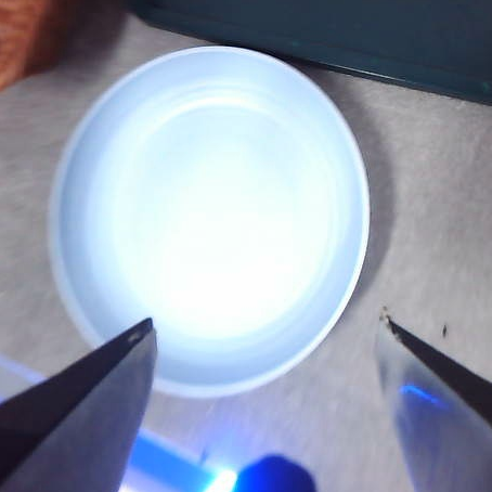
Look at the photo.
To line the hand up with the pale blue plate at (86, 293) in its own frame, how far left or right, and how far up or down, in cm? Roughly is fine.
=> It's 12 cm to the left and 8 cm down in the gripper's frame.
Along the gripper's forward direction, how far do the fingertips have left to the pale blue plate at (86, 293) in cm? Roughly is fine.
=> Roughly 17 cm.
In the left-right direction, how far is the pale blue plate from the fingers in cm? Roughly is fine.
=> Something like 12 cm to the left.
